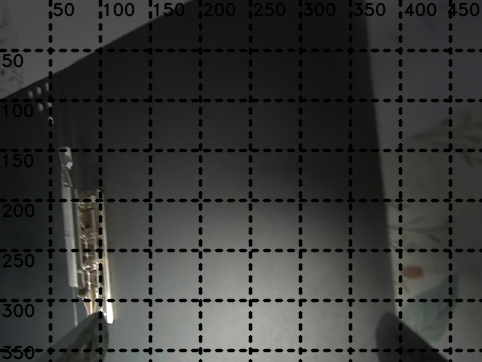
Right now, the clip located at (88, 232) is 17.7 centimetres from the gripper tips.
